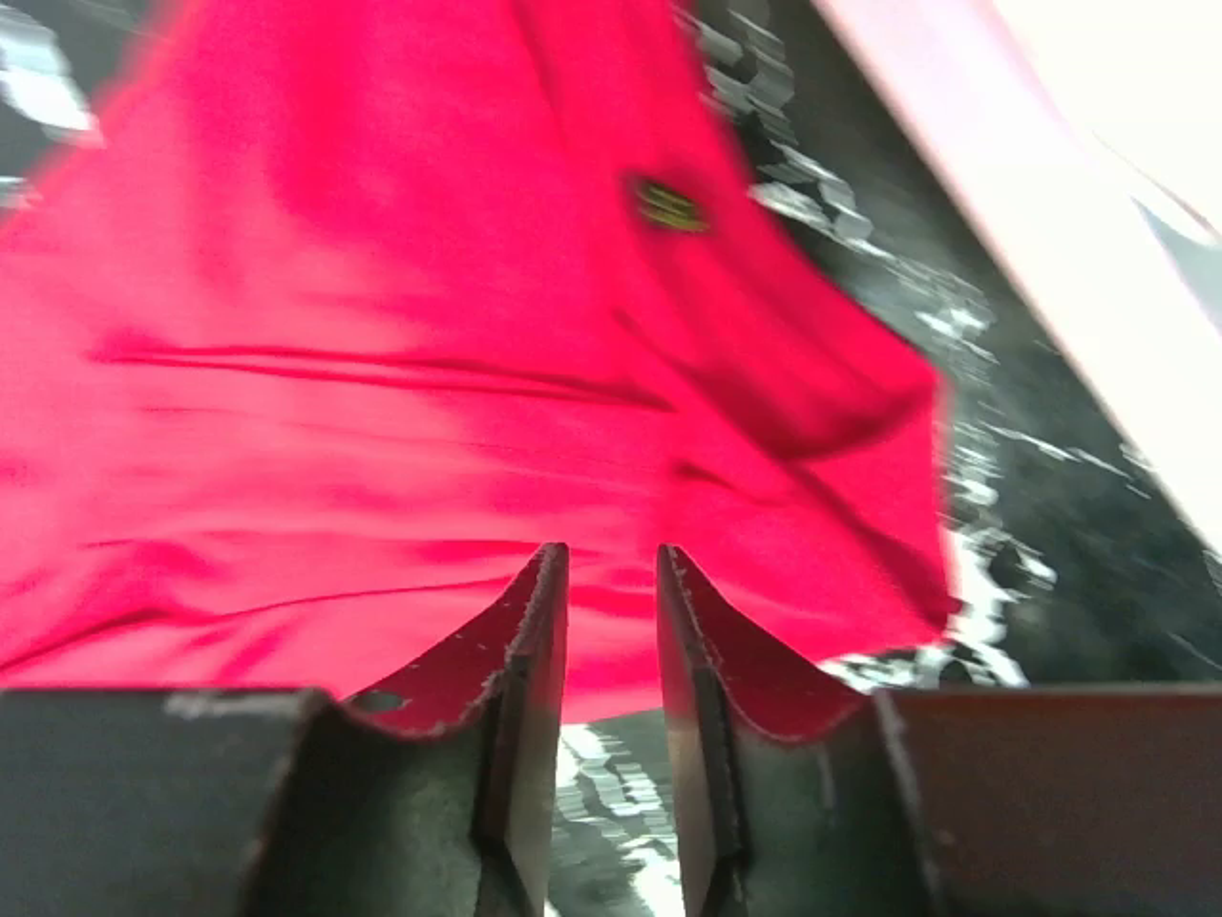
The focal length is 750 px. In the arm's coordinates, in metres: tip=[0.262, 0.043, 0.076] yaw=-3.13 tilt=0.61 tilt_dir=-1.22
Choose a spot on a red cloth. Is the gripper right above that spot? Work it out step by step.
Red cloth: pixel (354, 335)
Going straight down, the gripper lands at: (663, 470)
Error right in the picture ≈ -0.091 m
Error up in the picture ≈ 0.035 m
Picture right, in the arm's axes = (cos(yaw), sin(yaw)) = (cos(-3.13), sin(-3.13)) = (-1.000, -0.012)
Picture up, in the arm's axes = (-sin(yaw), cos(yaw)) = (0.012, -1.000)
Move = error right × picture right + error up × picture up = -0.091 × (-1.000, -0.012) + 0.035 × (0.012, -1.000) = (0.091, -0.034) m
Target = tip + move = (0.262, 0.043) + (0.091, -0.034) = (0.353, 0.009) m
Length of the move = √(0.091² + (-0.034)²) = 0.097 m
Lined up (within 0.02 m)? 0.097 ≥ 0.02, so no
